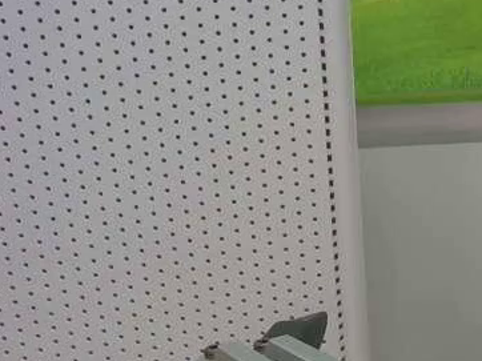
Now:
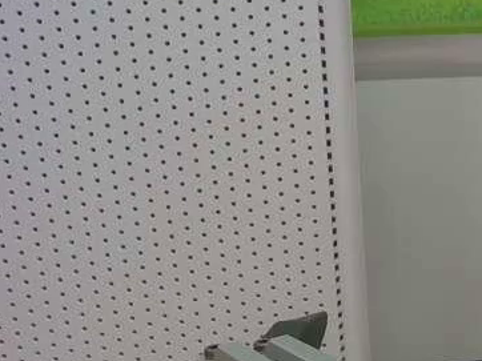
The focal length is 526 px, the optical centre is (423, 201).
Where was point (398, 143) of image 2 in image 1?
[400, 207]
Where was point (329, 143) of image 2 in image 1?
[336, 266]
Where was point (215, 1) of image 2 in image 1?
[227, 141]
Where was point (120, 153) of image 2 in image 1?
[137, 282]
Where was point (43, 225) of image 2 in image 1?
[64, 349]
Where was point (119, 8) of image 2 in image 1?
[136, 149]
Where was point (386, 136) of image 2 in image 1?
[388, 201]
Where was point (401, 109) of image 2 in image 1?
[402, 175]
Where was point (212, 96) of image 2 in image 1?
[224, 228]
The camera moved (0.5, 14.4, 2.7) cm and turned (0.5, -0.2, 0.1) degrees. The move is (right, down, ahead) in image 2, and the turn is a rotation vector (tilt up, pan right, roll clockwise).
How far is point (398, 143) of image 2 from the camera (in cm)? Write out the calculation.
In image 1: (400, 207)
Lens distortion: small
With the camera's turn undone = (400, 207) rotated by (-0.5, 0.2, -0.1) degrees = (402, 212)
Disparity in y = 212 - 143 = 69 px
Pixels from centre = 212 - 201 = 11 px
Depth = (focal length * move down - pixels from centre * move ahead) / disparity = (526 * 14.4 - 11 * 2.7) / 69 = (7574.4 - 29.7) / 69 = 7544.7 / 69 = 109.3 cm
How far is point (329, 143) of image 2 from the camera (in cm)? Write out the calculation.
In image 1: (336, 266)
Lens distortion: small
With the camera's turn undone = (336, 266) rotated by (-0.5, 0.2, -0.1) degrees = (338, 271)
Disparity in y = 271 - 143 = 128 px
Pixels from centre = 271 - 201 = 70 px
Depth = (focal length * move down - pixels from centre * move ahead) / disparity = (526 * 14.4 - 70 * 2.7) / 128 = (7574.4 - 189) / 128 = 7385.4 / 128 = 57.7 cm
